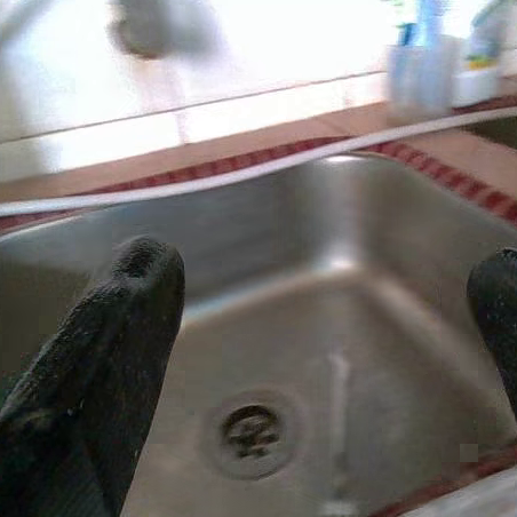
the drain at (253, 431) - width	7.1 cm.
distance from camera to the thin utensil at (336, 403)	37.5 cm.
